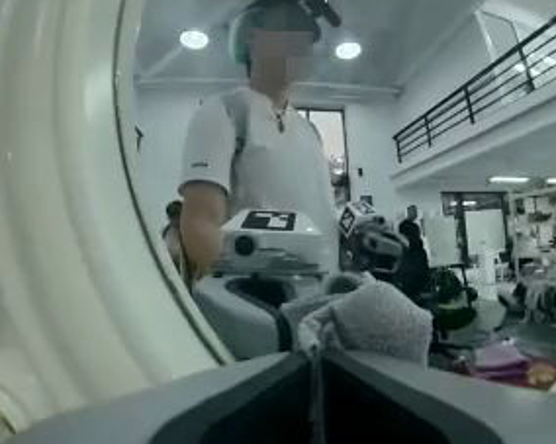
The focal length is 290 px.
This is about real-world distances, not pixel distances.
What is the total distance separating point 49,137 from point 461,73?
237.93 inches

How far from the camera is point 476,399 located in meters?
0.061

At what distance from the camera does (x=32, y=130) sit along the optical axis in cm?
8.8

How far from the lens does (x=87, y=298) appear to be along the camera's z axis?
89mm

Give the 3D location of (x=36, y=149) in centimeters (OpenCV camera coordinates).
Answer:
(-8.5, -2.4, 8.8)

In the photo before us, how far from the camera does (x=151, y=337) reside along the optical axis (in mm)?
96

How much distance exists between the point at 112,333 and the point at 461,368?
0.672 meters

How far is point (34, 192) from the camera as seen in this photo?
3.40 inches

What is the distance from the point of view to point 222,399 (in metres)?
0.074

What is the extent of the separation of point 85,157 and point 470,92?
5.636m

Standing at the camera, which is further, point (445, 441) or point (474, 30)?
point (474, 30)

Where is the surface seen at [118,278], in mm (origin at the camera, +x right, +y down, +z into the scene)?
(-55, 20, 95)

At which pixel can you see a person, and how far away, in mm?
[259,155], 642 mm

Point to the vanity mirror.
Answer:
(494, 87)

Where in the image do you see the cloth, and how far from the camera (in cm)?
(367, 317), 11.9 cm

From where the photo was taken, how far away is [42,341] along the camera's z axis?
8.2 cm

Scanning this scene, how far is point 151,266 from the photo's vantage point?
0.358 feet

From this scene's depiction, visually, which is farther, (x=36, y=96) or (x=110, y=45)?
(x=110, y=45)

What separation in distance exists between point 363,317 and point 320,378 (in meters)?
0.033

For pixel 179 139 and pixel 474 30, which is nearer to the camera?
pixel 474 30
